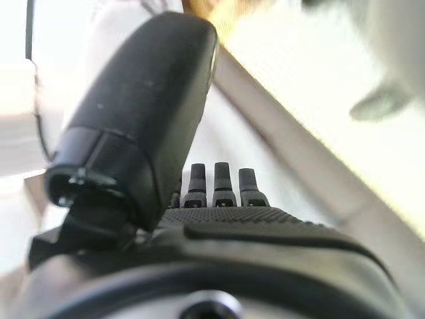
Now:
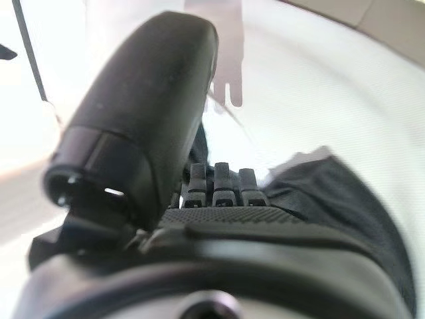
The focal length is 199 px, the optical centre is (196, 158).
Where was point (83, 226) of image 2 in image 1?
on the gripper
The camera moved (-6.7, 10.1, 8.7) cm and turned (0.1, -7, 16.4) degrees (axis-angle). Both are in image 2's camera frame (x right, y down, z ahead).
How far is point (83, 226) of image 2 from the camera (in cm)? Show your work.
Match in image 1: it moves with the camera, so can't triangulate
Depth by eye ≈ 5.3 cm
